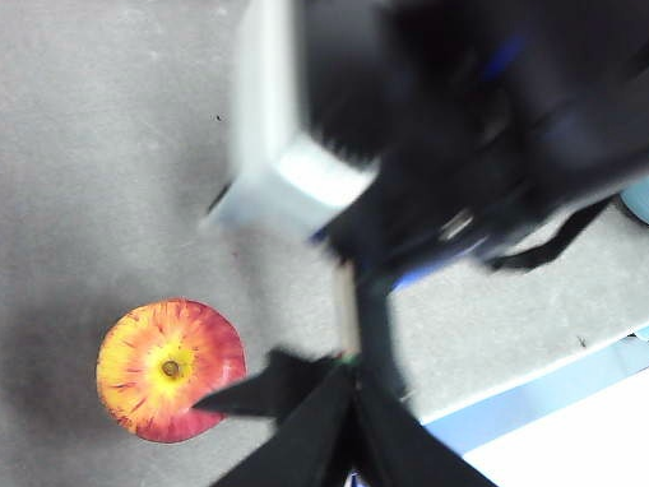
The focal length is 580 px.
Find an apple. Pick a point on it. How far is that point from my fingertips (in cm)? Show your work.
Where the fingertips would meet: at (355, 405), depth ≈ 12.3 cm
Apple: at (172, 351), depth ≈ 28.5 cm
Forward = object depth - fingertip depth = 28.5 - 12.3 = 16.2 cm
Right of the fingertips ≈ -8.8 cm
Down from the fingertips ≈ 1.2 cm
Straight-line distance = √(forward² + right² + down²) = √(16.2² + (-8.8)² + 1.2²) = 18.5 cm
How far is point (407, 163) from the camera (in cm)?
16.4
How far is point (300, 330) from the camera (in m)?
0.38
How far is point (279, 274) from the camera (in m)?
0.40
